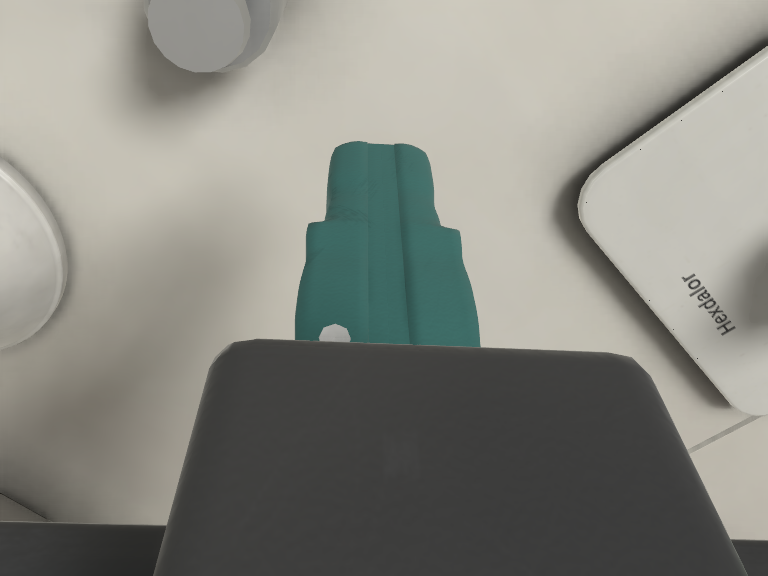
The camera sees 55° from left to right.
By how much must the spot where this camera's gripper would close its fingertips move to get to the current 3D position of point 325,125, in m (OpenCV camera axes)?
(-0.022, -0.039, 0.122)

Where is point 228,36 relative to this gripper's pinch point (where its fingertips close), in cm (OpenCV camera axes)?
(-4.3, -4.6, 4.0)

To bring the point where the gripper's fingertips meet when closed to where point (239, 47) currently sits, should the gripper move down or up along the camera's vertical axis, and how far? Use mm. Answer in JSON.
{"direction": "up", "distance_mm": 43}

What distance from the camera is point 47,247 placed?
1.007 feet

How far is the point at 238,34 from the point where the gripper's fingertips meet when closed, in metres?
0.073

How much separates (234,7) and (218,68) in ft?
0.060

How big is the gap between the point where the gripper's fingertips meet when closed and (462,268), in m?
0.053

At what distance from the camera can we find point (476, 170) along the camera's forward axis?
301mm

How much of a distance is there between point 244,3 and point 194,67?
2.3 centimetres

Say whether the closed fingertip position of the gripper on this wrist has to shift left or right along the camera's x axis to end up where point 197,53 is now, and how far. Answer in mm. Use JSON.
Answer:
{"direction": "left", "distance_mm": 52}

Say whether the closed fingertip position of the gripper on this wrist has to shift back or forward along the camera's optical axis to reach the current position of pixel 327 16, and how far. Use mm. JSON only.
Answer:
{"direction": "forward", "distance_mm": 99}

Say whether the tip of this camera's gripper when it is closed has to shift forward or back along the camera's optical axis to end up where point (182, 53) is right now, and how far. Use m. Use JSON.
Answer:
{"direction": "forward", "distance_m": 0.042}

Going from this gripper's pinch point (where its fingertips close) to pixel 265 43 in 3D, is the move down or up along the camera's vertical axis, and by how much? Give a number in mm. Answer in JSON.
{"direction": "up", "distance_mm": 51}

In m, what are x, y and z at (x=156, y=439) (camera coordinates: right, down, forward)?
(-0.120, 0.080, 0.385)

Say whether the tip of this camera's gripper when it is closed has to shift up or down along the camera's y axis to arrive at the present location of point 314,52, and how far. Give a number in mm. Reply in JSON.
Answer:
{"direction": "up", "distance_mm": 63}

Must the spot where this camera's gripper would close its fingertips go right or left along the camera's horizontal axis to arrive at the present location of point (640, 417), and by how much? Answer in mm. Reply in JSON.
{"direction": "right", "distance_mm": 18}

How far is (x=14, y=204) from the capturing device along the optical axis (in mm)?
293

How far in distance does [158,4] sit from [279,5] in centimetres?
4.2

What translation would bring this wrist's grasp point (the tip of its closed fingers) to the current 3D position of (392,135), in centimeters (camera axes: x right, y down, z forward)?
(0.5, -3.6, 12.5)

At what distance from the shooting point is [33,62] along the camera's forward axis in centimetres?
27.3
